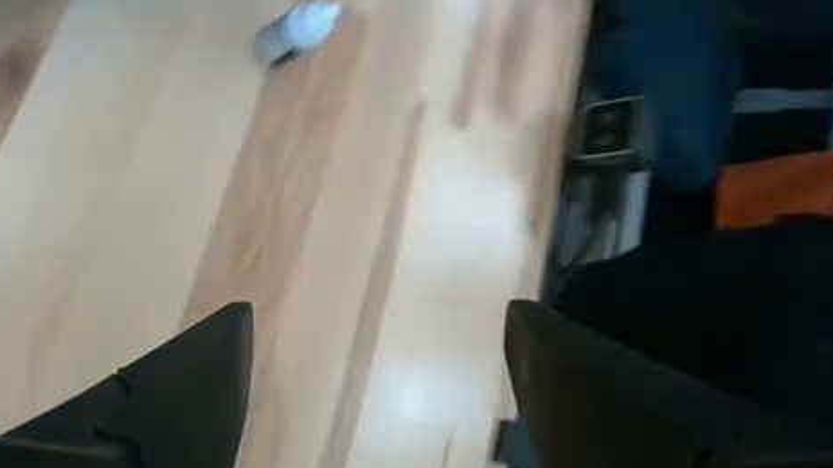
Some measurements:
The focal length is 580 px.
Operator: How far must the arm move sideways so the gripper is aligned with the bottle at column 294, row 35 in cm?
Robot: left 2.8 cm
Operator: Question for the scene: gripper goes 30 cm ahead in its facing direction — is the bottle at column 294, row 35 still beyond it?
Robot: no
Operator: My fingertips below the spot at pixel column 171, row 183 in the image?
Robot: yes
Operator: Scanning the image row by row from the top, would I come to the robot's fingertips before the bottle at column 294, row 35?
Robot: no
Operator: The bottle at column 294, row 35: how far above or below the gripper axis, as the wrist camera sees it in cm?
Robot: up 4.8 cm
